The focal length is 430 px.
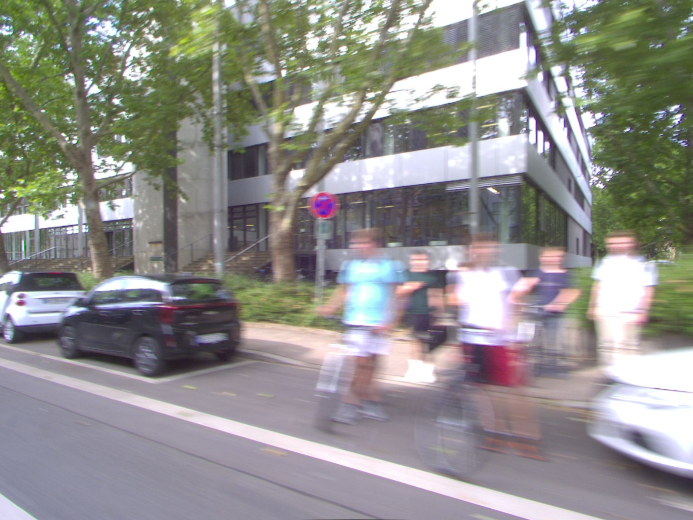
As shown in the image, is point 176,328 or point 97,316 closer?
point 176,328

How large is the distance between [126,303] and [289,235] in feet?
16.1

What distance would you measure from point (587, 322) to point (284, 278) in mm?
7054

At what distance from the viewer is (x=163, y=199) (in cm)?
2599

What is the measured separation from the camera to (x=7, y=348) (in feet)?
27.5

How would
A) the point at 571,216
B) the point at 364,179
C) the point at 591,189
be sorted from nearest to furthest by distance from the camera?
1. the point at 364,179
2. the point at 571,216
3. the point at 591,189

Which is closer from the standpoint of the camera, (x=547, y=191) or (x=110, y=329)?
(x=110, y=329)

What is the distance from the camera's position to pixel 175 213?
25.4m

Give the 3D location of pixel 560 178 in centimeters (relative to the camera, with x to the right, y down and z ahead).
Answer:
(1540, -561, 3041)

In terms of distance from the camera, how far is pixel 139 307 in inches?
254

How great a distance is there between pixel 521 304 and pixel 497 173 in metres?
17.5

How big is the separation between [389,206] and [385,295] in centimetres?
2567

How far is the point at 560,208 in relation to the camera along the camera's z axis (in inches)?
1227

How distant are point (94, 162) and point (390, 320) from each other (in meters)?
15.1

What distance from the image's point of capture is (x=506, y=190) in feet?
67.6

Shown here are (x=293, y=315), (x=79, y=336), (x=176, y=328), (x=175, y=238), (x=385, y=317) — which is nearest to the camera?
(x=385, y=317)

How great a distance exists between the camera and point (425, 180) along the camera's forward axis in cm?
2179

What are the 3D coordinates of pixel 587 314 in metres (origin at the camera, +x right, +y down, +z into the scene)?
(3.78, 0.82, 6.59)

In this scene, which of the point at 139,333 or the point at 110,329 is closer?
the point at 139,333

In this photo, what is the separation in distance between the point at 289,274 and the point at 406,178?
13.0 m

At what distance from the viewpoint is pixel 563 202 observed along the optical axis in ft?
101

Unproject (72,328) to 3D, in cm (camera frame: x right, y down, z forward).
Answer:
(-481, 117, 756)

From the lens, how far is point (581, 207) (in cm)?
4612
